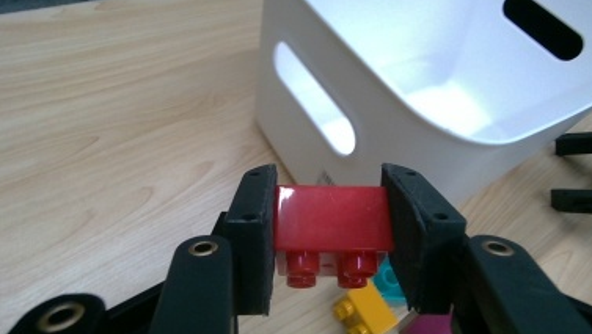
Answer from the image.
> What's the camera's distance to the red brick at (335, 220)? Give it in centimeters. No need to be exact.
roughly 9 centimeters
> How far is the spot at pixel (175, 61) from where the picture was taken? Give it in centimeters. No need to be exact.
roughly 33 centimeters
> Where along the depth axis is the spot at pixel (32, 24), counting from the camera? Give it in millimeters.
roughly 320 millimeters
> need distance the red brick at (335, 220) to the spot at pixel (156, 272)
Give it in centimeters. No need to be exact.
roughly 18 centimeters
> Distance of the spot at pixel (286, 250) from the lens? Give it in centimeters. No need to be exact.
roughly 9 centimeters
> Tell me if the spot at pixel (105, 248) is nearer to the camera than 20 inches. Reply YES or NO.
YES
